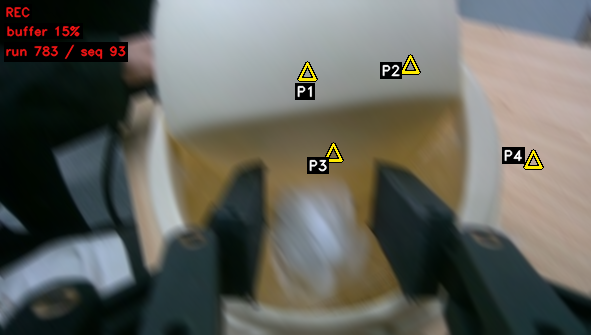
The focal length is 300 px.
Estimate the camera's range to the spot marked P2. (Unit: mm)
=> 88
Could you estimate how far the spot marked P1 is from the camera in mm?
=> 90
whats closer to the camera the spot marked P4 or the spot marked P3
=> spot marked P3
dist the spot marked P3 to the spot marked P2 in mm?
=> 37
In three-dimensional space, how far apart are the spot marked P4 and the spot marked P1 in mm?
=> 296
